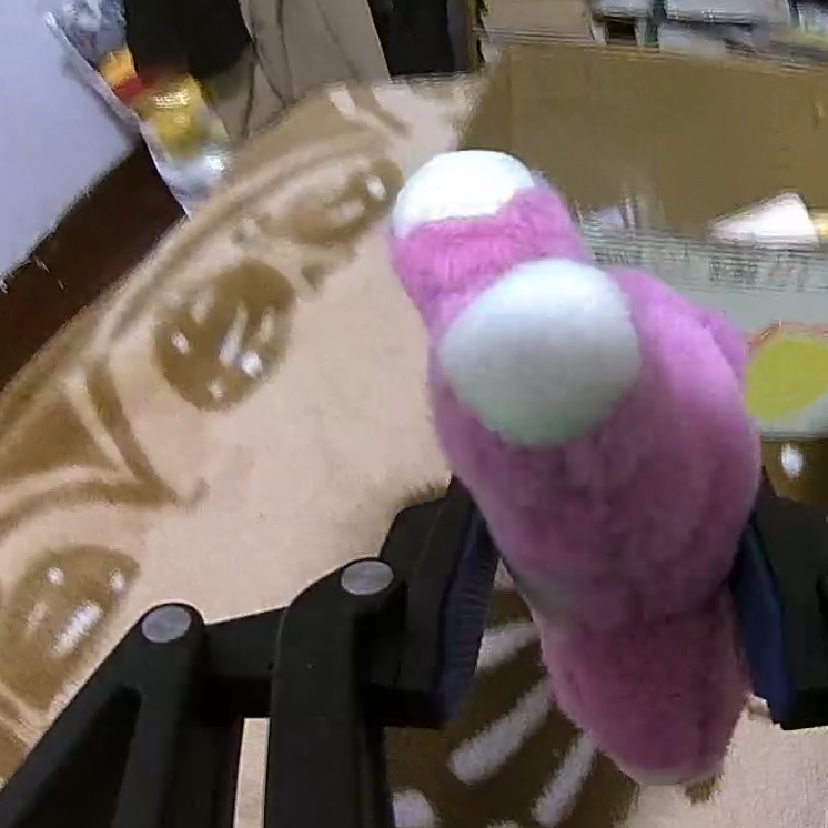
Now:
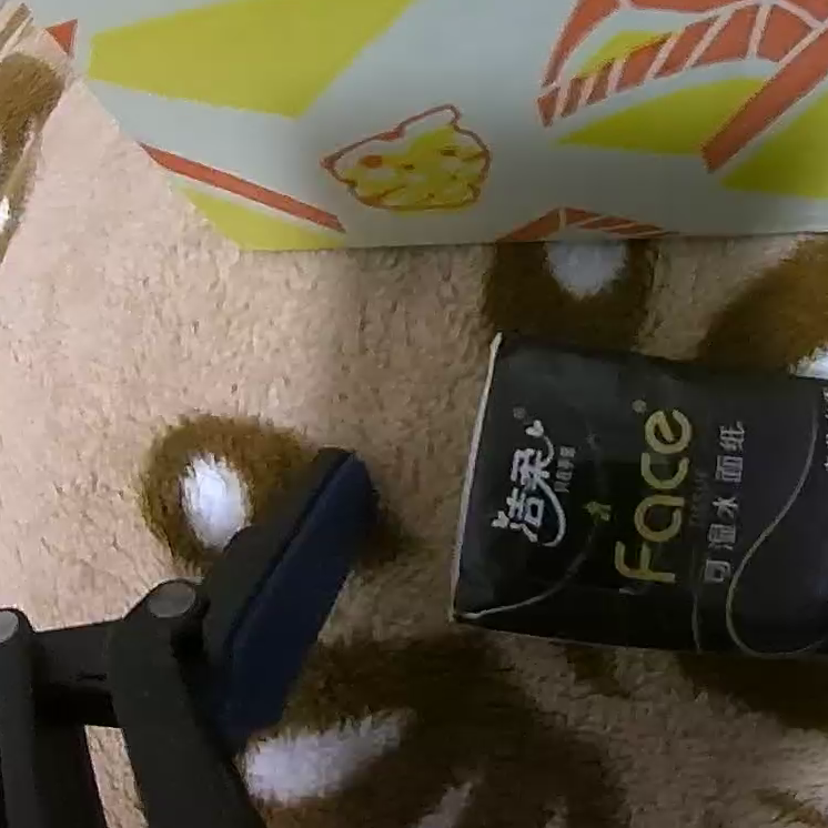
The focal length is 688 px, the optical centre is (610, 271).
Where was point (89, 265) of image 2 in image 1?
[355, 407]
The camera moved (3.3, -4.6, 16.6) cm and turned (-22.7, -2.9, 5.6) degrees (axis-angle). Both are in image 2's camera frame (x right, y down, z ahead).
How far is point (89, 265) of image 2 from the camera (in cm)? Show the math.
Same point in image 1: (355, 407)
Lens distortion: too large to triangulate
Depth ≈ 13.9 cm
